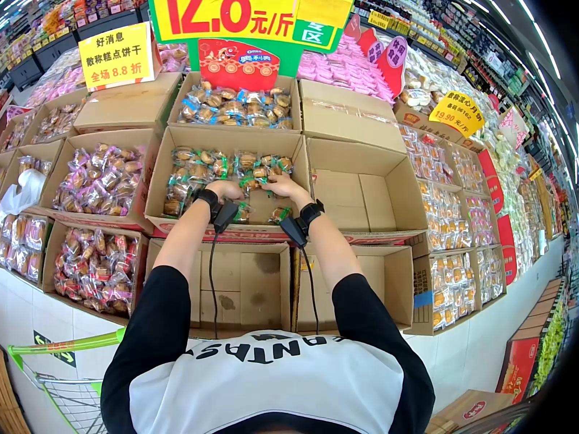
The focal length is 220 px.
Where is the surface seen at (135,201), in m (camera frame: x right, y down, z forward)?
(-0.364, -0.035, 0.435)

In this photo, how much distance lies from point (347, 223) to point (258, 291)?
0.358 meters

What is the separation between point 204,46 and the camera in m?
0.511

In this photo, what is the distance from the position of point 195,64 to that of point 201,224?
1.890 ft

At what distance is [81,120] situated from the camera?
46.1cm

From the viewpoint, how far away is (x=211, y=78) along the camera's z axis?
0.640 m

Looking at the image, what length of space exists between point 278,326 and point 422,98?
3.381 ft

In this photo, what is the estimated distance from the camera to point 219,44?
516 mm

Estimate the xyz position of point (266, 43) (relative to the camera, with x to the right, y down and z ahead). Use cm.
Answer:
(-5.1, -54.4, 54.0)

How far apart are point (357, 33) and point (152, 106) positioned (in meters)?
1.233

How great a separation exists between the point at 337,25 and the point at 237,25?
0.300 metres

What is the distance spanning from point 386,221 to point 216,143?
2.051 feet

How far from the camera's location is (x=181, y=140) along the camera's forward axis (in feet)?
1.889

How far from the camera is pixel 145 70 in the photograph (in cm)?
50.0

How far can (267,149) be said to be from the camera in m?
0.657

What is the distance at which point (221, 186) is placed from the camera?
0.479 metres

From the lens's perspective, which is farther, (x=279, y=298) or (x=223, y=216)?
(x=279, y=298)

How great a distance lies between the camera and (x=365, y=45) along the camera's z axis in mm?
907

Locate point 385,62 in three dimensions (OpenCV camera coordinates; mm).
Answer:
(479, -695, 777)

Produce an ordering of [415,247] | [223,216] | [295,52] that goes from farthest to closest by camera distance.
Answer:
[415,247] → [295,52] → [223,216]

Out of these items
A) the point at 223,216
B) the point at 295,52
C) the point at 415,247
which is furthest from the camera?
the point at 415,247

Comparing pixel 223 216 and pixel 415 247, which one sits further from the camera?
pixel 415 247

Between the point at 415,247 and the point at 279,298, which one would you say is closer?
the point at 279,298
